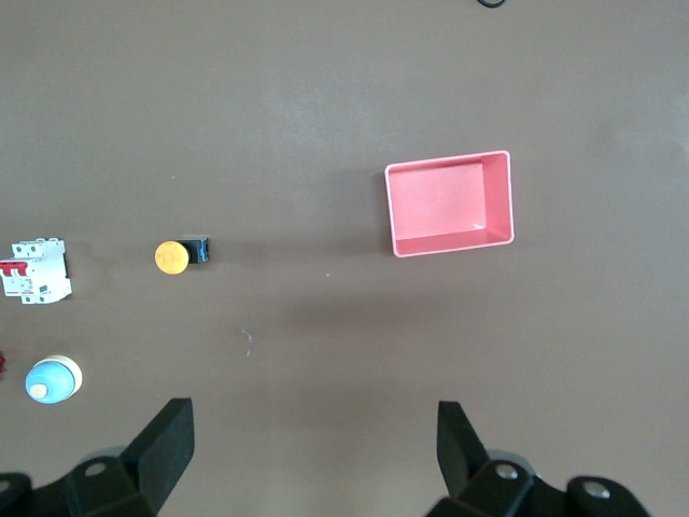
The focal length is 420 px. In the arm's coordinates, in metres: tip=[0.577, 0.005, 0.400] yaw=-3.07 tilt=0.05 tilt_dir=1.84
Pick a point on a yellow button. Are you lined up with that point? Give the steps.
Yellow button: pixel (174, 257)
Going straight down, the gripper lands at: (333, 254)
Error right in the image ≈ -0.182 m
Error up in the image ≈ 0.011 m
Image right, in the arm's axes = (cos(yaw), sin(yaw)) = (cos(-3.07), sin(-3.07)) = (-0.997, -0.072)
Image up, in the arm's axes = (-sin(yaw), cos(yaw)) = (0.072, -0.997)
Move = error right × image right + error up × image up = -0.182 × (-0.997, -0.072) + 0.011 × (0.072, -0.997) = (0.182, 0.002) m
Target = tip + move = (0.577, 0.005) + (0.182, 0.002) = (0.759, 0.007) m
Length of the move = √(0.182² + 0.002²) = 0.182 m
Lined up (within 0.02 m)? 0.182 ≥ 0.02, so no
